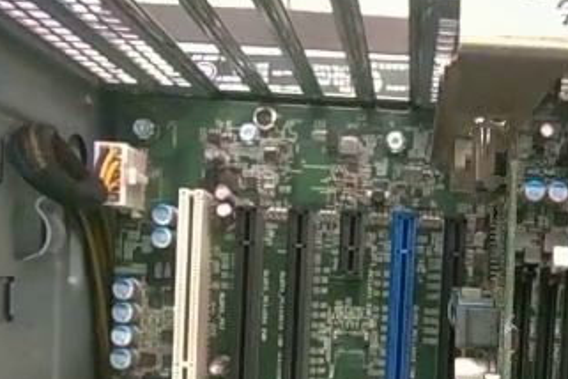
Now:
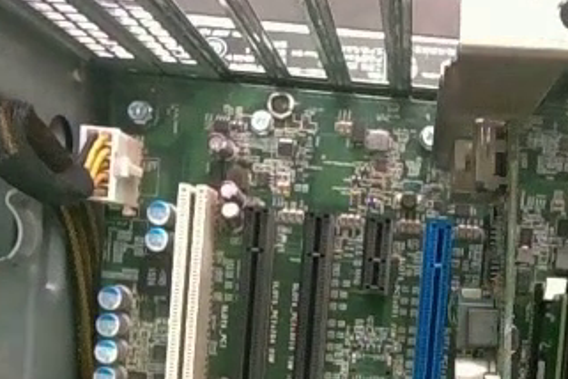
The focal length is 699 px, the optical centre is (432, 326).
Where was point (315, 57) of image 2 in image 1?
[292, 76]
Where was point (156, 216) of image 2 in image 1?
[160, 218]
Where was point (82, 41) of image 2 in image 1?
[93, 70]
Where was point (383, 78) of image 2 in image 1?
[351, 92]
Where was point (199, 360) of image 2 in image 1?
[201, 340]
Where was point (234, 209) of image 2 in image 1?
[227, 209]
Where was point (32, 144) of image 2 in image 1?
[58, 159]
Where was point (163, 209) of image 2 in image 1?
[166, 211]
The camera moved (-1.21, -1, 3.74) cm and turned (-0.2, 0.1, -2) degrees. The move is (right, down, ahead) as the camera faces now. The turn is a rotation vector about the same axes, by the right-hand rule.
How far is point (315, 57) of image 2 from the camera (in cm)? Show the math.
Match in image 1: (292, 76)
Lens distortion: small
Without the rotation = (292, 76) rotated by (0.2, -0.1, 2) degrees = (299, 68)
Disparity in x = 299 - 315 = -16 px
Pixels from centre = 299 - 432 = -133 px
Depth = (focal length * move right - pixels from centre * move ahead) / disparity = (699 * (-1.21) - (-133) * 3.74) / (-16) = (-845.79 - (-497.42)) / (-16) = -348.37 / (-16) = 21.8 cm
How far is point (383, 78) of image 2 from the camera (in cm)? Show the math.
Match in image 1: (351, 92)
Lens distortion: small
Without the rotation = (351, 92) rotated by (0.2, -0.1, 2) degrees = (358, 87)
Disparity in x = 358 - 383 = -25 px
Pixels from centre = 358 - 432 = -74 px
Depth = (focal length * move right - pixels from centre * move ahead) / disparity = (699 * (-1.21) - (-74) * 3.74) / (-25) = (-845.79 - (-276.76)) / (-25) = -569.03 / (-25) = 22.8 cm
